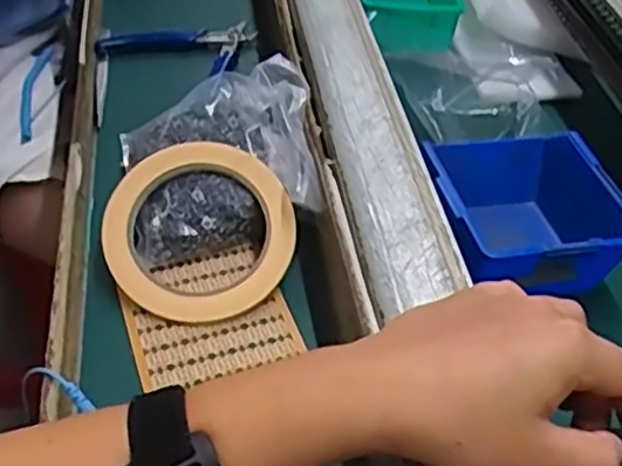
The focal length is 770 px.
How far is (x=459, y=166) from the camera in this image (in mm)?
578

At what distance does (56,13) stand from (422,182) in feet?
1.75

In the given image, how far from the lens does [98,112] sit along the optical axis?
56.3cm

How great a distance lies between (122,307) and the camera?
42.4cm

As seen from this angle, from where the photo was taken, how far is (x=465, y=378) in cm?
27.3

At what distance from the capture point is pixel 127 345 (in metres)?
0.41

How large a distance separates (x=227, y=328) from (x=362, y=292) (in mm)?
89

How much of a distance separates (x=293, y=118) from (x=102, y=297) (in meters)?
0.16

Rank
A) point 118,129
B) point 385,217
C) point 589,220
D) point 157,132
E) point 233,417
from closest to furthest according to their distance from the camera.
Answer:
point 233,417
point 385,217
point 157,132
point 118,129
point 589,220

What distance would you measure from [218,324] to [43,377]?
9.6cm

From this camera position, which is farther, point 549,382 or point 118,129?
point 118,129

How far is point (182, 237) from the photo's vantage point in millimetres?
446

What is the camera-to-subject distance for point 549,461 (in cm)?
28.0

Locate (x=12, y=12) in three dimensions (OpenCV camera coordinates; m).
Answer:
(-0.296, -0.219, 0.760)

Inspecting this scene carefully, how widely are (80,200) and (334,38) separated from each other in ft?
0.65

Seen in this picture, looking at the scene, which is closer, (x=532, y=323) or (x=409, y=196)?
(x=532, y=323)

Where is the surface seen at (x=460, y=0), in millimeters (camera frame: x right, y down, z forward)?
(145, -226, 751)

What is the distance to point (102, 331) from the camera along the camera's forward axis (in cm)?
41.9

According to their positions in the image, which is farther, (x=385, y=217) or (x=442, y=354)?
(x=385, y=217)

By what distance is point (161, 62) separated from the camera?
0.61 meters

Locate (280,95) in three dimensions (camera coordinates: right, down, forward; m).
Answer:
(-0.018, -0.083, 0.467)

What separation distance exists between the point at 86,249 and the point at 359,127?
0.578ft

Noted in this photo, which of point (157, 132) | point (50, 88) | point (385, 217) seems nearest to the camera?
point (385, 217)
